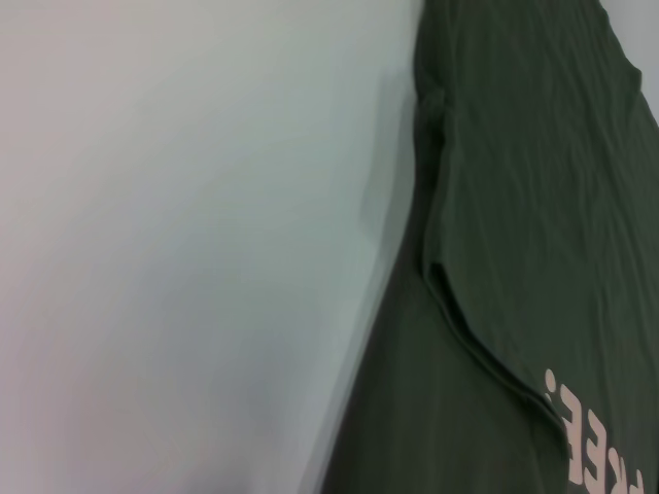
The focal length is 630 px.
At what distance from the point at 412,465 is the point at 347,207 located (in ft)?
0.343

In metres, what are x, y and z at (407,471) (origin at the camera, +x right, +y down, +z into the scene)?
(0.032, 0.084, 0.240)

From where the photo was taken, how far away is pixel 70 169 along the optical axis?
0.165 metres

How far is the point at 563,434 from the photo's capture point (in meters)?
0.322

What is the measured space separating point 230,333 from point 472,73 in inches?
9.86

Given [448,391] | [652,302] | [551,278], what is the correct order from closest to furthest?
[448,391] < [551,278] < [652,302]

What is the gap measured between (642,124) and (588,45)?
5.95 inches

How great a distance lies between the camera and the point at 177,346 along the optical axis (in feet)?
0.586

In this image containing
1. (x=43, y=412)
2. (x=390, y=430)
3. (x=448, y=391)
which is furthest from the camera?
(x=448, y=391)

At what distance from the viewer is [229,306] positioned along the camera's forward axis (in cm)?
19.6

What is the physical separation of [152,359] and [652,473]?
449 mm

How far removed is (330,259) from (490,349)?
10.3cm

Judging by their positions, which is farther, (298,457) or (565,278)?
(565,278)

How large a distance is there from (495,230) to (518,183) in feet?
0.192

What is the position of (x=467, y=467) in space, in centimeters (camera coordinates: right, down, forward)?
(6.3, 9.4, 27.3)

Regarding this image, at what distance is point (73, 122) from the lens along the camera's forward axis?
0.169 meters

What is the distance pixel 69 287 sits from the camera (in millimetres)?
158

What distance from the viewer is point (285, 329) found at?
0.213m

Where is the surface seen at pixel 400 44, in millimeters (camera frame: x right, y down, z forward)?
(39, -105, 321)

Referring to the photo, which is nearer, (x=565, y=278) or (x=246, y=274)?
(x=246, y=274)

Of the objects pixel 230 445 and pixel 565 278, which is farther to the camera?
pixel 565 278

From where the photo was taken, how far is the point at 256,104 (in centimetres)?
22.7

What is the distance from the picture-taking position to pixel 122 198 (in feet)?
0.575
